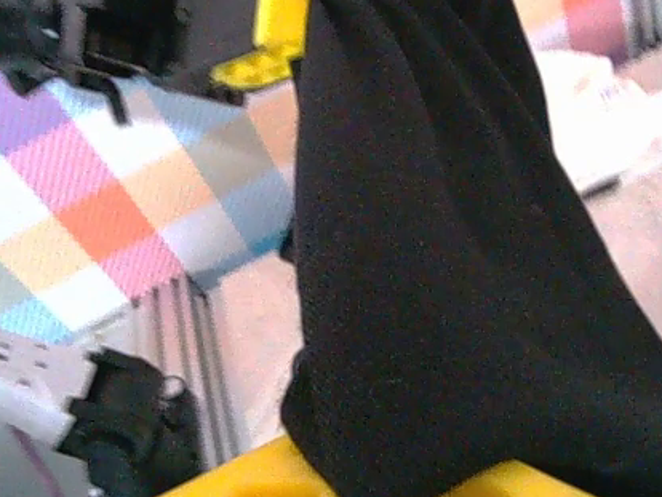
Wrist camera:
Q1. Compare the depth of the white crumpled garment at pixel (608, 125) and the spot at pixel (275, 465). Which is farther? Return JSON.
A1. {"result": "white crumpled garment at pixel (608, 125)"}

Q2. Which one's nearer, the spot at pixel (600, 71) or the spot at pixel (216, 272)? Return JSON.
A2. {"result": "spot at pixel (600, 71)"}

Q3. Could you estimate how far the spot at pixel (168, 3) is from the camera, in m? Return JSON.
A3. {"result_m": 0.259}

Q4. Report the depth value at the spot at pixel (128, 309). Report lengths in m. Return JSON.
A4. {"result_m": 0.844}

